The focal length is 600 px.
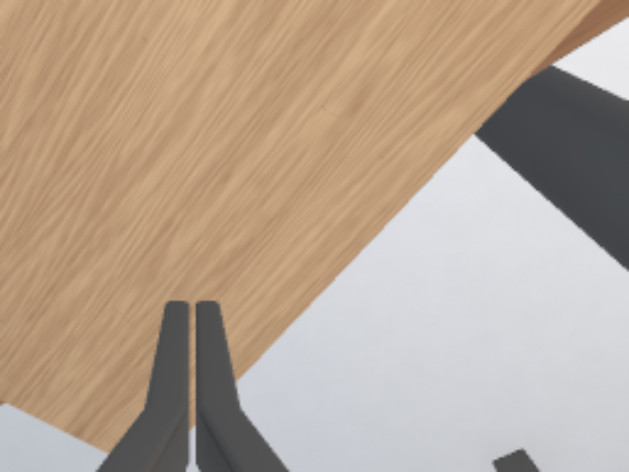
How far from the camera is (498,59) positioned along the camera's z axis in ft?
0.936

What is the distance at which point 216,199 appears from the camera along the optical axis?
0.975 ft

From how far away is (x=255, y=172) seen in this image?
29.3cm

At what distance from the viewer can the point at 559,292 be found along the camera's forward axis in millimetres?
1213
